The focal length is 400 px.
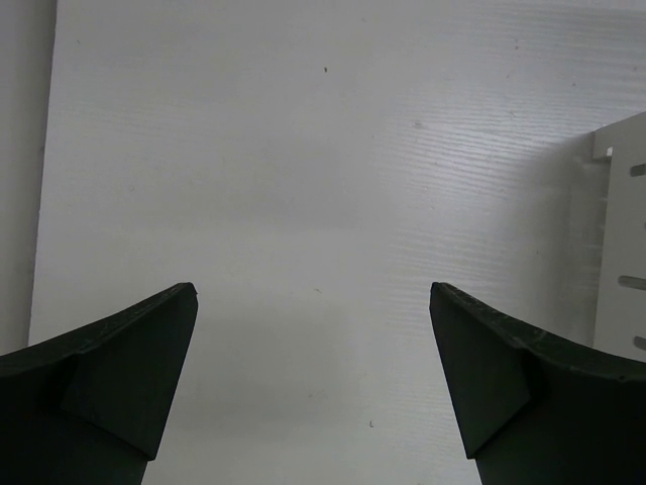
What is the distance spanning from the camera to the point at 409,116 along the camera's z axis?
0.843ft

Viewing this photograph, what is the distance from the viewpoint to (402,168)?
0.848ft

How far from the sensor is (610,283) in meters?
0.23

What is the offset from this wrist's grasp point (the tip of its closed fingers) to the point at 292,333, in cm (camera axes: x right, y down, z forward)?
(-1.7, 4.1, 11.5)

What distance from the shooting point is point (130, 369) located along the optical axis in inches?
4.03

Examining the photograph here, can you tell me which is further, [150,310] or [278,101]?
[278,101]

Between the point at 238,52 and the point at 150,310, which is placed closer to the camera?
the point at 150,310

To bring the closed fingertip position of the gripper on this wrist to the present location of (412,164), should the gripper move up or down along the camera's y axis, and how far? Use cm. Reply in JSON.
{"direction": "up", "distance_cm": 7.1}

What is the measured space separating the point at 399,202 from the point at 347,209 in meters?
0.03

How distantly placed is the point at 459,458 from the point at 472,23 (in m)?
0.29

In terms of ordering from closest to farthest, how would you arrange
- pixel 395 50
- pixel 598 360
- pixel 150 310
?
pixel 598 360
pixel 150 310
pixel 395 50

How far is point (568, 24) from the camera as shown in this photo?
9.93 inches

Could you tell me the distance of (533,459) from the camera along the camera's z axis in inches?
3.07

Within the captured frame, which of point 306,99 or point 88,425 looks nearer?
point 88,425

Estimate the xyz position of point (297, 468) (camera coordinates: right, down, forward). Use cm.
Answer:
(-2.0, 15.1, 26.8)

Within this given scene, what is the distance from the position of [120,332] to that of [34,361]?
0.84 inches

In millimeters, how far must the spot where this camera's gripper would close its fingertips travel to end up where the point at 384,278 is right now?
120

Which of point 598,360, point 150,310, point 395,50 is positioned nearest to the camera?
point 598,360

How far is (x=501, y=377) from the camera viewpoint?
0.09m

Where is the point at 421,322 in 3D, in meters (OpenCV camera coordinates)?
(0.063, 0.050, 0.262)

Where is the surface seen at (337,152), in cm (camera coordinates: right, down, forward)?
(0.8, -6.3, 25.9)

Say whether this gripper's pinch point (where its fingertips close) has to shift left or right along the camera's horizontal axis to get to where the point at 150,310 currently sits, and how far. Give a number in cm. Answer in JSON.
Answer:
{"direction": "left", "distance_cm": 4.5}

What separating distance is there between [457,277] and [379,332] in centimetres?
6.4

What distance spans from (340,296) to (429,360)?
0.240 ft

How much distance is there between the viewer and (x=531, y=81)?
0.25 m

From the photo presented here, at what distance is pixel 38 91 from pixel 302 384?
26.5 cm

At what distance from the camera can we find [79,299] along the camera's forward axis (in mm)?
267
